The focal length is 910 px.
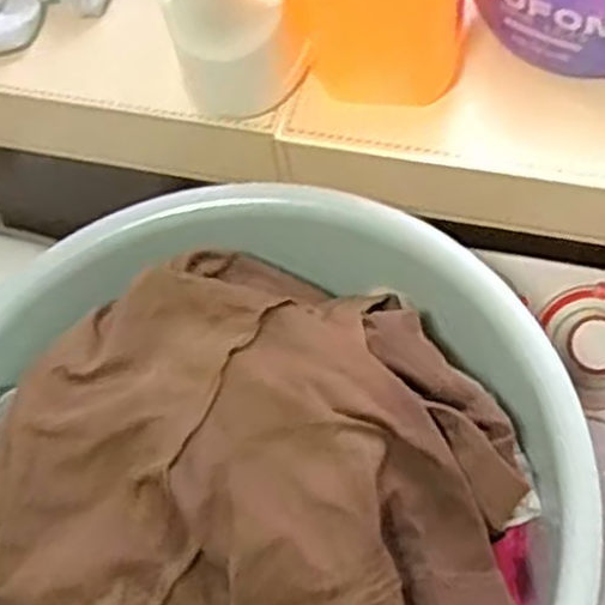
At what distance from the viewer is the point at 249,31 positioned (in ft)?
1.938

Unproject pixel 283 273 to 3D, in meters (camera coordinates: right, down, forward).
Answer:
(-0.012, -0.020, 0.608)

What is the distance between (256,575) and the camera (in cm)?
44.3

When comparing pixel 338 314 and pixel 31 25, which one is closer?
pixel 338 314

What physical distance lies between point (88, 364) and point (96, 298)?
10.8cm

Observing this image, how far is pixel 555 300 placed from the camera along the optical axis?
0.670 m

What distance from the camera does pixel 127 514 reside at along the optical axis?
1.551 ft

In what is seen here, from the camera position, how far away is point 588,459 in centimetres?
47.8

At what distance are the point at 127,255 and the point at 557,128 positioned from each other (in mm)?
332

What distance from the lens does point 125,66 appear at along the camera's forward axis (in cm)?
72.5

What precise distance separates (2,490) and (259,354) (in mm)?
146

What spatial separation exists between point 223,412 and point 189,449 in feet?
0.081

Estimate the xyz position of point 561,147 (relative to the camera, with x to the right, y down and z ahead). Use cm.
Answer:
(19.6, -11.8, 67.6)

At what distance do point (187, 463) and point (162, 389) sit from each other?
5.0 cm

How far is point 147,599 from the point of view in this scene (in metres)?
0.451

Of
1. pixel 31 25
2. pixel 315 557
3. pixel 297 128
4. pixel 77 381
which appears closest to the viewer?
pixel 315 557

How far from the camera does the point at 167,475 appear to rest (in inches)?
18.15

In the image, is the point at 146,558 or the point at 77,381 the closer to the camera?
the point at 146,558

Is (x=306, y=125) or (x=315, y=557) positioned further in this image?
(x=306, y=125)

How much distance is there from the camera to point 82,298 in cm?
61.4

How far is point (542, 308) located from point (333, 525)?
30.4cm

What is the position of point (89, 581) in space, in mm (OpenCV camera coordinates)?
(-102, 133, 455)

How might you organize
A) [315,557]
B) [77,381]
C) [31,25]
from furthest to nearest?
[31,25], [77,381], [315,557]
